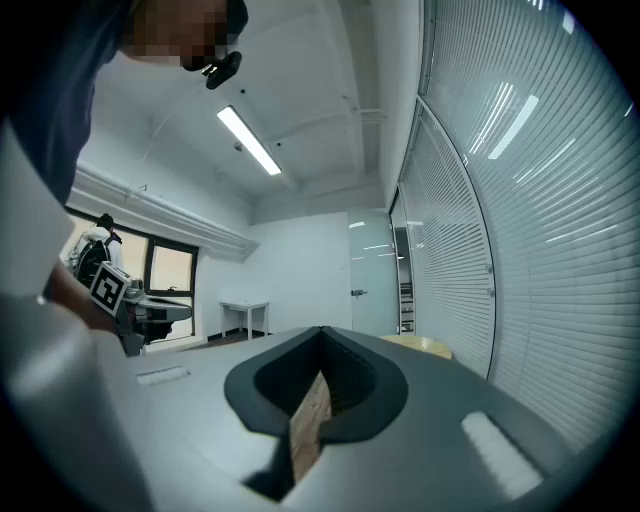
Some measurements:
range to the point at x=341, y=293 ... 8 ft
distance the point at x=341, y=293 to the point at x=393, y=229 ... 5 ft
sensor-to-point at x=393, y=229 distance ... 8 ft
